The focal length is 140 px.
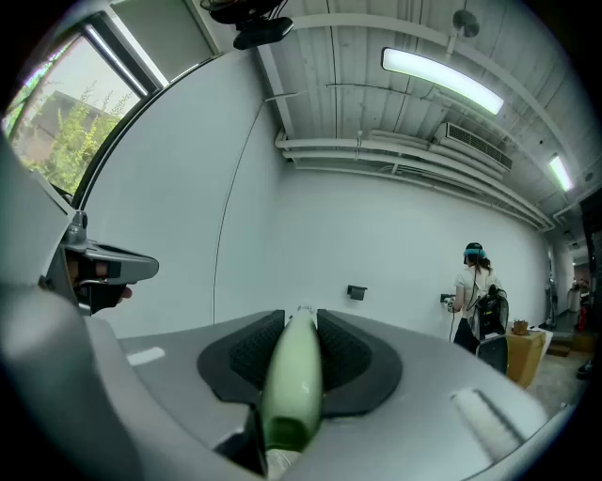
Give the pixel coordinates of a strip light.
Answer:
(442,80)

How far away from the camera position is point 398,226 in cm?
144.8

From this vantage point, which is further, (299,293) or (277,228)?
(277,228)

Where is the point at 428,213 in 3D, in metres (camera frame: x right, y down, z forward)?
(1.597, -0.337, 1.416)

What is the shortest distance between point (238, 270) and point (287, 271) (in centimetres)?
52.7

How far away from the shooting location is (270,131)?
134.1cm

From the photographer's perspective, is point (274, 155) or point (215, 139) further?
point (274, 155)

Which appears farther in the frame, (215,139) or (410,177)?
(410,177)

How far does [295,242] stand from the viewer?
5.248 feet

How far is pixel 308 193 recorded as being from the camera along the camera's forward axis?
1.753 m

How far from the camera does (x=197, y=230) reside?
0.744 m

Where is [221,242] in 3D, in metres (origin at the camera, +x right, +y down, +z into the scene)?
(-0.590, 0.018, 0.968)

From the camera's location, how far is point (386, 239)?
1438 millimetres

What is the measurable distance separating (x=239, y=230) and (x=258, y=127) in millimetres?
1009

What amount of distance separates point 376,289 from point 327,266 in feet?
1.867

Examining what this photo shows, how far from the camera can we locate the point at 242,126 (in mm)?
913

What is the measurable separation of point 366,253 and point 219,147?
5.259 feet

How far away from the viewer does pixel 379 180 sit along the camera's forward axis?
1.648 metres
